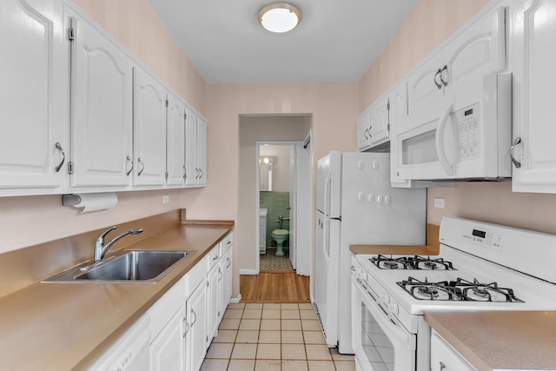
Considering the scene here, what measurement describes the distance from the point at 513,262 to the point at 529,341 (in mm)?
472

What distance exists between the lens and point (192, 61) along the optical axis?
2.78 meters

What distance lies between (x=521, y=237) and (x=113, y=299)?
1666mm

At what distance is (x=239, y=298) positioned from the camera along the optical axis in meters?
3.27

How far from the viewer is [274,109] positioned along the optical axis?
3250mm

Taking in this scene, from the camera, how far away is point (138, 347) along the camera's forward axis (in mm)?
1027

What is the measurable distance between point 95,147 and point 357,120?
261cm

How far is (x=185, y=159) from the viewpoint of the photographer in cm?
245

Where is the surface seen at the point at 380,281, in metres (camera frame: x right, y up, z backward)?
(0.52, -0.48, -1.45)

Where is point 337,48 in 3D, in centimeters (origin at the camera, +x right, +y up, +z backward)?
(52, 120, -251)

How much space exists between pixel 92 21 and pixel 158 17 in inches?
41.5

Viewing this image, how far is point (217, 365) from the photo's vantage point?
212cm

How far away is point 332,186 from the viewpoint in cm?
227

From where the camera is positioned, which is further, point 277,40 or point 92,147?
point 277,40

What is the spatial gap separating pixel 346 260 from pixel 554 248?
1.34 m

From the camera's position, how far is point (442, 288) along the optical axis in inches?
48.1

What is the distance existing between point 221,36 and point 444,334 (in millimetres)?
2415

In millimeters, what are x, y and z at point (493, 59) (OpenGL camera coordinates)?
(815, 476, -1081)

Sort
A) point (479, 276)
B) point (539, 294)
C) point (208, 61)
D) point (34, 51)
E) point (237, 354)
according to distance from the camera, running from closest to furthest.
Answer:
point (34, 51)
point (539, 294)
point (479, 276)
point (237, 354)
point (208, 61)

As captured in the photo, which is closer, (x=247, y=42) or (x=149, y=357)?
(x=149, y=357)

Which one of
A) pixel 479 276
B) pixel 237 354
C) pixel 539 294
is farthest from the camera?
pixel 237 354

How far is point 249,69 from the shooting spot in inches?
115

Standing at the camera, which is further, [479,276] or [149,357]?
[479,276]
